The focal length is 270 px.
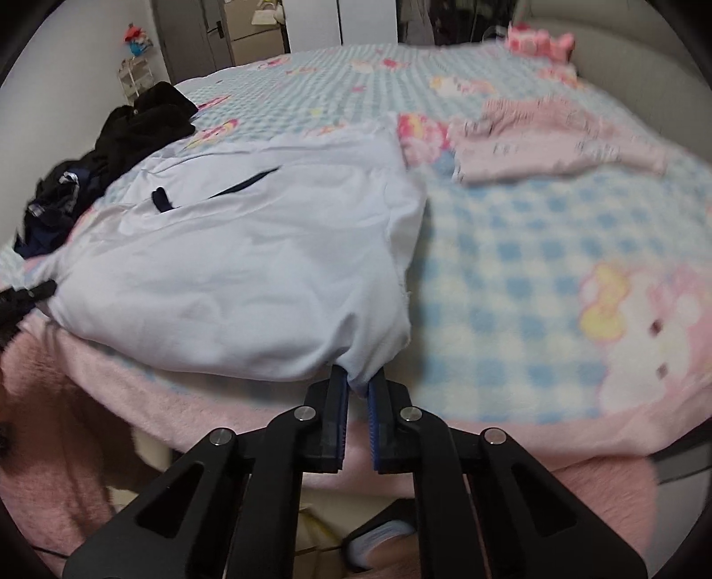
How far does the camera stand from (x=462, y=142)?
255 millimetres

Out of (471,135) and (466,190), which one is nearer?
(466,190)

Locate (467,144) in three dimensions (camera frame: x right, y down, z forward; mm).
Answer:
(122, -156, 247)

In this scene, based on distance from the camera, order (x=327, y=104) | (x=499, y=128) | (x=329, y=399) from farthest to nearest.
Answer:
(x=327, y=104)
(x=499, y=128)
(x=329, y=399)

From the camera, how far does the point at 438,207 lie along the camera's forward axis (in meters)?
0.184

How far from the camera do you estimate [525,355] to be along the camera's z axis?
0.382ft

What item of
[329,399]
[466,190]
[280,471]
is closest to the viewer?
[280,471]

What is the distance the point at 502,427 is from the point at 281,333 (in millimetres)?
111

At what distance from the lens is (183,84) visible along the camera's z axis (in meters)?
0.945

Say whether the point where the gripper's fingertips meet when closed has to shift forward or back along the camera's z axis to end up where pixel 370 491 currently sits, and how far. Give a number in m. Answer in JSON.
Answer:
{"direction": "back", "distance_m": 0.023}

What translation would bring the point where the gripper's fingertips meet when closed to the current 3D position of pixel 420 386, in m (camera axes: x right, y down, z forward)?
(0.030, 0.009, -0.009)

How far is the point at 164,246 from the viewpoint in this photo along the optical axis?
16.8 cm

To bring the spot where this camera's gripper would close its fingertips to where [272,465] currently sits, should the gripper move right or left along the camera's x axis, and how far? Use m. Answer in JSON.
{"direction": "left", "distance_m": 0.022}

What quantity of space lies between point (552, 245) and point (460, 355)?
10.2 cm

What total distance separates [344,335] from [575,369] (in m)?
0.120

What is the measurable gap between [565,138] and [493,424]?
28.7 centimetres

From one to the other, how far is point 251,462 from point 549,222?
0.218m

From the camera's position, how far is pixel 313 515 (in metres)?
0.412

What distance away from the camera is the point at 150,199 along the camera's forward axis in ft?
0.804

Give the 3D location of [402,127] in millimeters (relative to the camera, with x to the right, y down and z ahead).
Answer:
(65, -215, 314)

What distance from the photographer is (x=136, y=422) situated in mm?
136

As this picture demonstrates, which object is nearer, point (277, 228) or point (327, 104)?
point (277, 228)

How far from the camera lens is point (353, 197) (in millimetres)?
181

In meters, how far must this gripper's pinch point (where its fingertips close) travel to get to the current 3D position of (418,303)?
0.046

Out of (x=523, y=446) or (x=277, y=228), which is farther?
(x=277, y=228)

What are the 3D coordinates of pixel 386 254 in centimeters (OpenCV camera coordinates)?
(1.6, -1.7, 13.1)

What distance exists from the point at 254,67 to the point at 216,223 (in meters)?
1.235
